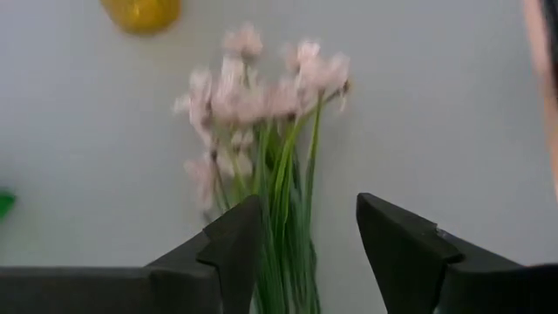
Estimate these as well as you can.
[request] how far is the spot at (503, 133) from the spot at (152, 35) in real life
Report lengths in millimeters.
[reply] 279
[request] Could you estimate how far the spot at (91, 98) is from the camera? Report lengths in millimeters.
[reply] 211
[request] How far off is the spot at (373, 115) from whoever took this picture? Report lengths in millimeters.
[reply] 199
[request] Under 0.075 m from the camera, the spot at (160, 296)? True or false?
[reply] True
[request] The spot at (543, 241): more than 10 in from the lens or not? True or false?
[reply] False
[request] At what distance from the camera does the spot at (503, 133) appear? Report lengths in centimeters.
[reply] 19.0
